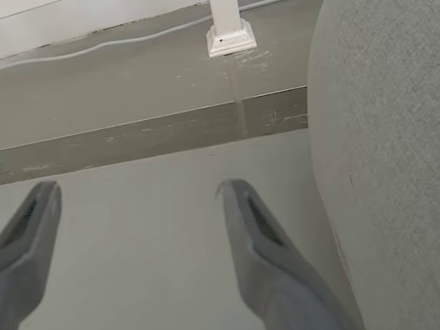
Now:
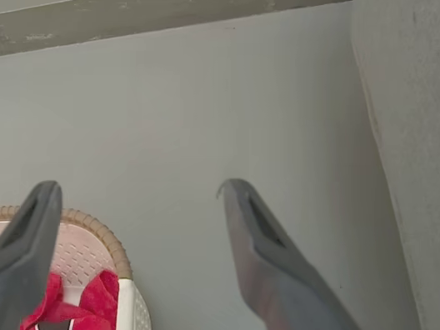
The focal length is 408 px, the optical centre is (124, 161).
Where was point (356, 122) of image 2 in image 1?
[335, 245]
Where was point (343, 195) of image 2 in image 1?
hidden
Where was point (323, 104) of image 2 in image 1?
[302, 228]
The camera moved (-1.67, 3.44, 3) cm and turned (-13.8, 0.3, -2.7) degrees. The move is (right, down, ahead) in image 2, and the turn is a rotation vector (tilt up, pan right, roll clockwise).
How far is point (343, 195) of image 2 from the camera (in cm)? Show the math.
In image 1: hidden, so can't triangulate
Depth: about 38.3 cm
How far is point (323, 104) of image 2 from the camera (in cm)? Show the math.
In image 1: (302, 228)
Lens distortion: small
With the camera's turn undone = (302, 228) rotated by (13.8, -0.3, 2.7) degrees = (296, 137)
Disparity in y = 137 - 104 = 33 px
Pixels from centre = 137 - 161 = -24 px
Depth = (focal length * move down - pixels from centre * move ahead) / disparity = (408 * 3.44 - (-24) * 3) / 33 = (1403.52 - (-72)) / 33 = 1475.52 / 33 = 44.7 cm
